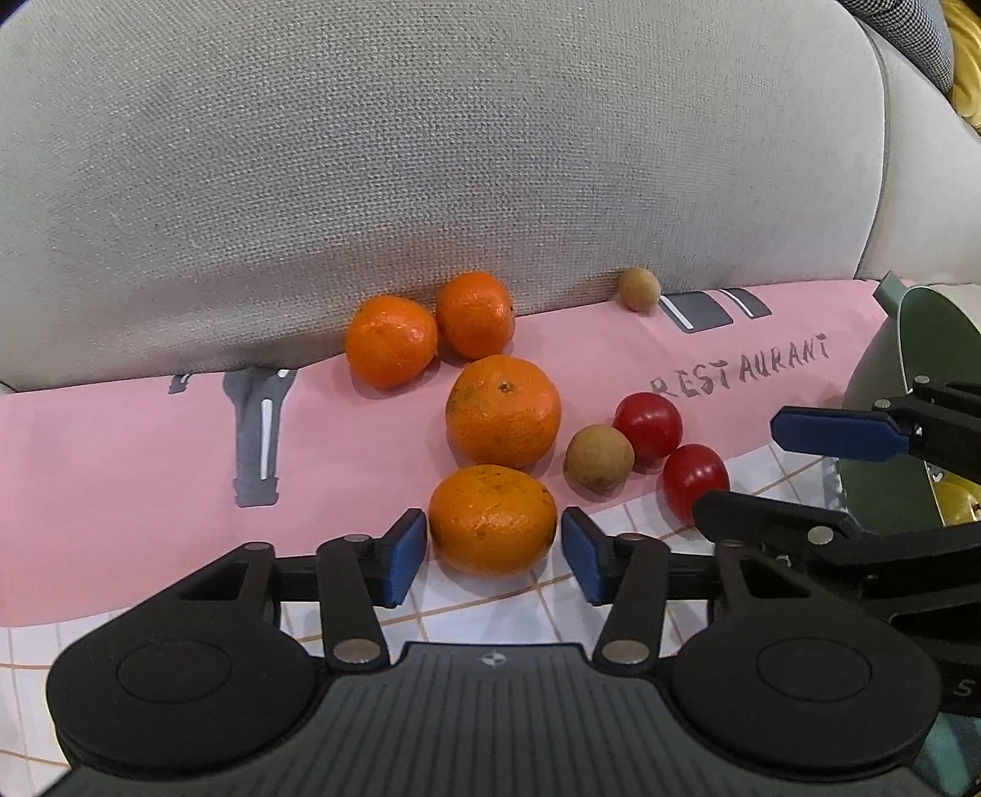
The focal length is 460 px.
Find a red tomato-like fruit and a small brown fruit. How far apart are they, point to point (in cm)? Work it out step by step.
Red tomato-like fruit: at (645, 419), depth ≈ 18.6 cm
Small brown fruit: at (598, 455), depth ≈ 17.8 cm
Gap across the image ≈ 2.6 cm
Depth gap = 18.6 - 17.8 = 0.8 cm
Straight-line distance = √(gap across the image² + depth gap²) = √(2.6² + 0.8²) = 2.7 cm
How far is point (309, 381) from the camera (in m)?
0.212
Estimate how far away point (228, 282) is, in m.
0.194
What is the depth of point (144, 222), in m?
0.159
